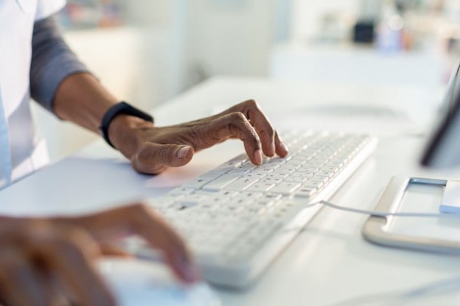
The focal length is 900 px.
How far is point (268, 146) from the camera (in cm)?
103.0
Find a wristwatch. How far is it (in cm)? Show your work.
Location: (118, 111)
Edges: (99, 128), (137, 109)
Size in the image = √((137 - 99)² + (128 - 109)²) = 42 px
Physical size ≈ 5.5 cm
Depth = focal length × physical size / size in the image = 900 × 5.5 / 42 = 117.9 cm
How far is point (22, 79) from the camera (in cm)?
117.9
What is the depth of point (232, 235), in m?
0.79
